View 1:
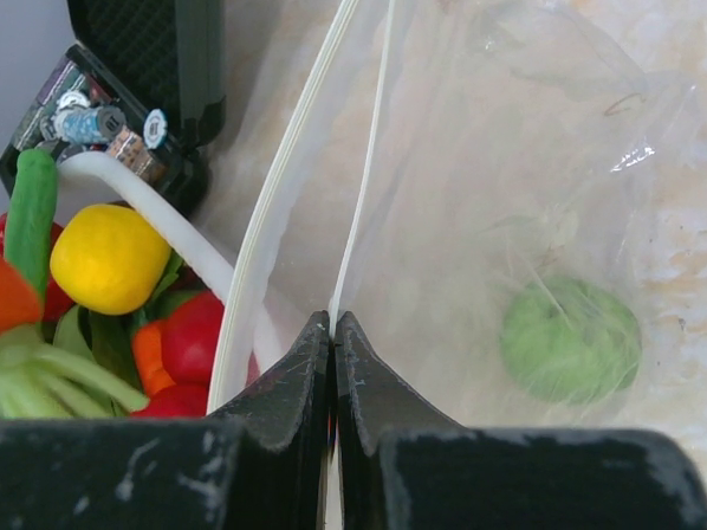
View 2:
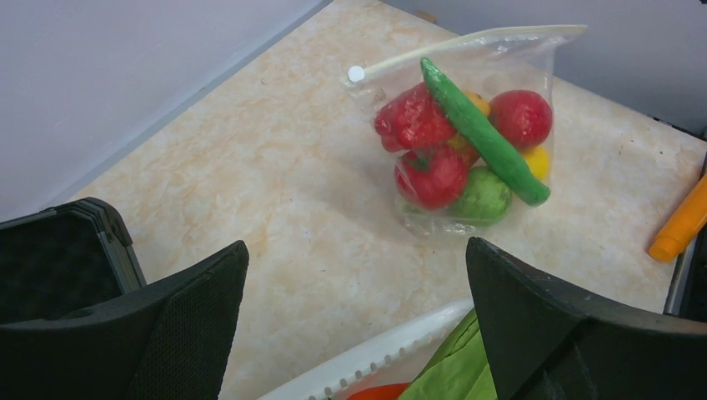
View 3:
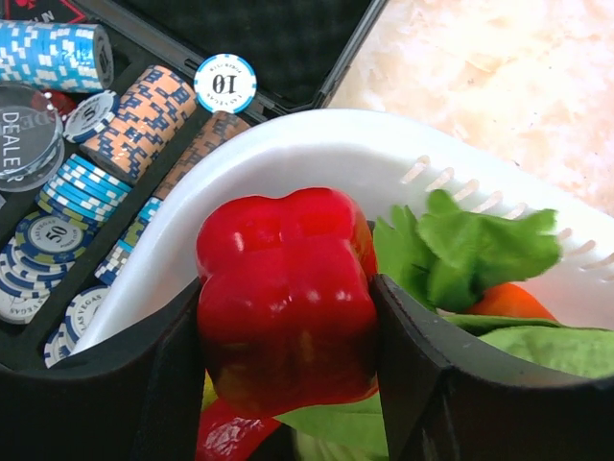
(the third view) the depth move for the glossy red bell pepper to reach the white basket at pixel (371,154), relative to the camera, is farther
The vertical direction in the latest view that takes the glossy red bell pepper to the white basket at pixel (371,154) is up.
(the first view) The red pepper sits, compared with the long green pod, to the right in the photo.
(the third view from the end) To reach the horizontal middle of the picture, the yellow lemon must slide right.
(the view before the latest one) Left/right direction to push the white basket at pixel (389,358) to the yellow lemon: right.
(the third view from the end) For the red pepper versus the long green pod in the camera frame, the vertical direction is down.
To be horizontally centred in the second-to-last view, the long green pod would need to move left.
